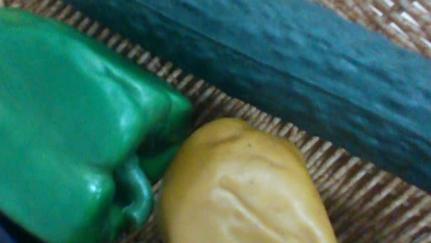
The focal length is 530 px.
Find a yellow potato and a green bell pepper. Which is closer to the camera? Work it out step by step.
Yellow potato: at (252, 237), depth ≈ 13.3 cm
Green bell pepper: at (54, 123), depth ≈ 17.2 cm
Compare the depths: 13.3 < 17.2
Answer: yellow potato
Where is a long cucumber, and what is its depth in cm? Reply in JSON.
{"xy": [291, 42], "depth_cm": 16.3}
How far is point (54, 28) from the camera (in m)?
0.17
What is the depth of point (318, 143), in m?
0.21
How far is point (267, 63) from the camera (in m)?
0.17
